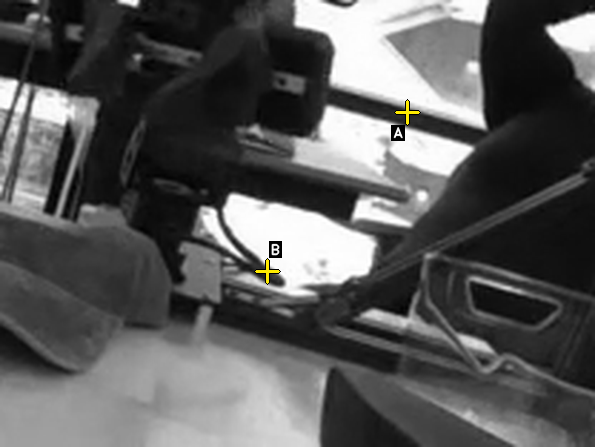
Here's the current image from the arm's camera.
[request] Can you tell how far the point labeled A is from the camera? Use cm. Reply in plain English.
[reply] From the lens, the point labeled A is about 365.7 centimetres away.
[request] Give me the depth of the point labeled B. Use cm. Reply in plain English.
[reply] The point labeled B has a depth from the camera of 79.4 centimetres.
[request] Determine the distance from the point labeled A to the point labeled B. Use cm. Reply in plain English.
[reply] The distance from the point labeled A to the point labeled B is 292.6 centimetres.
